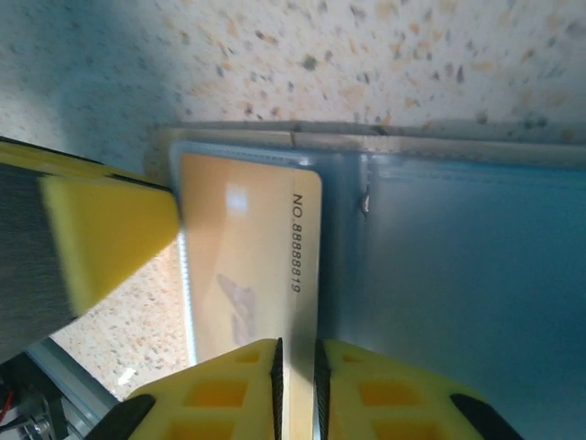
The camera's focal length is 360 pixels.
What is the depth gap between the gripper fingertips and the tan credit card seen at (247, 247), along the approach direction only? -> 0.8in
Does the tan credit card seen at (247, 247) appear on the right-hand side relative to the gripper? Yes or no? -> no
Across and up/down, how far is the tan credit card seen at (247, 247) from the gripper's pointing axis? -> left 0.6in; up 0.8in
